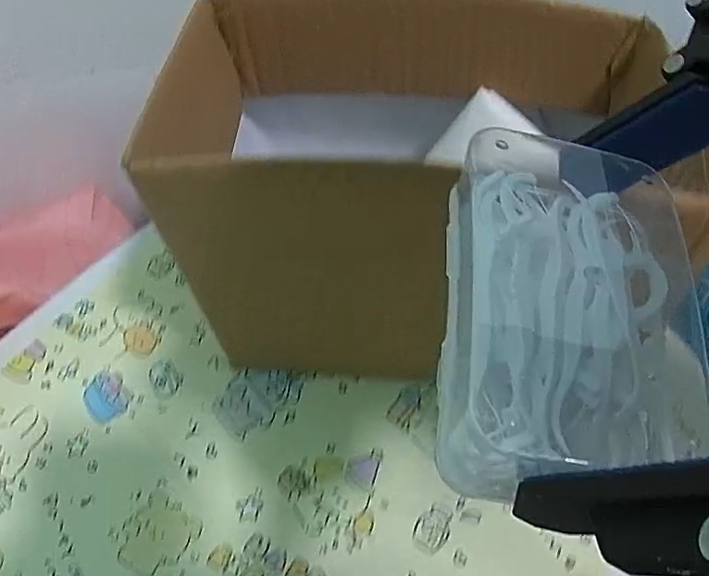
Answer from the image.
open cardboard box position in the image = (310, 270)
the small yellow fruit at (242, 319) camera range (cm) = No small yellow fruit in this image.
